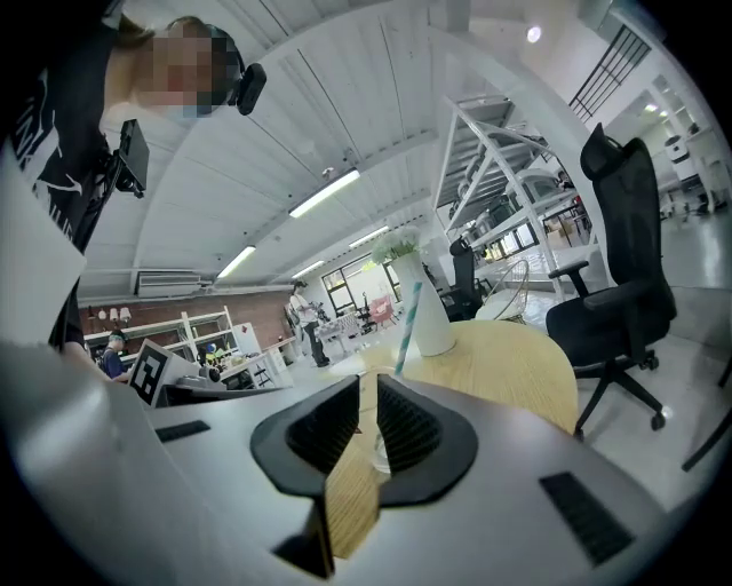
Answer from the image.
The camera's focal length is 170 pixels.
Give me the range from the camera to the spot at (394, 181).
Around 3.21 meters

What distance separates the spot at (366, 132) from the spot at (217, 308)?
Around 5.05 meters

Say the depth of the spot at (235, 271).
Around 3.84 meters

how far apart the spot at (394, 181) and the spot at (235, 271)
Around 4.43 meters

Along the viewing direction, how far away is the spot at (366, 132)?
Around 1.84 meters

